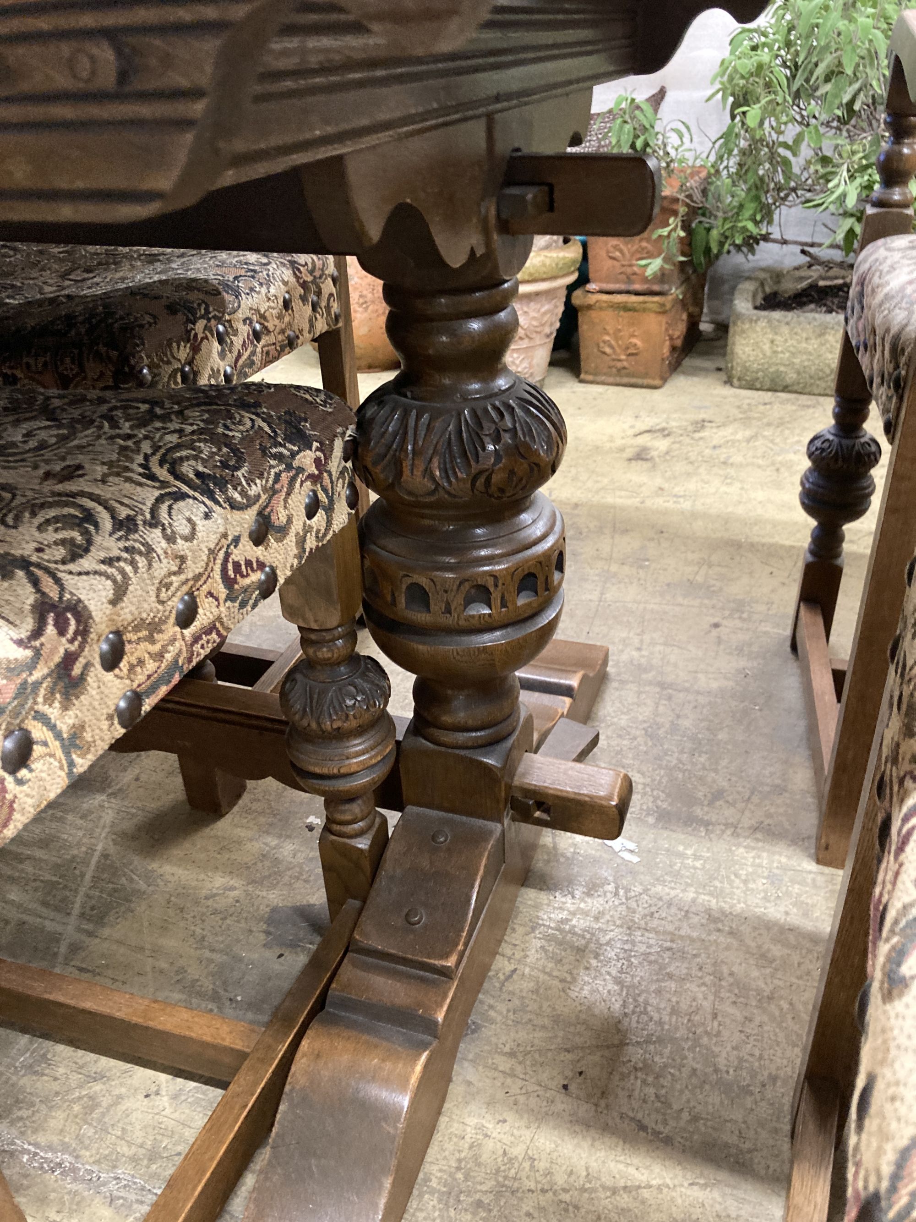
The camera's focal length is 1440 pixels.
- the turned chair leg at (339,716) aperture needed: 0.08 meters
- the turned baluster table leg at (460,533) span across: 0.17 meters
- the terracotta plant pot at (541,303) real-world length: 0.25 meters
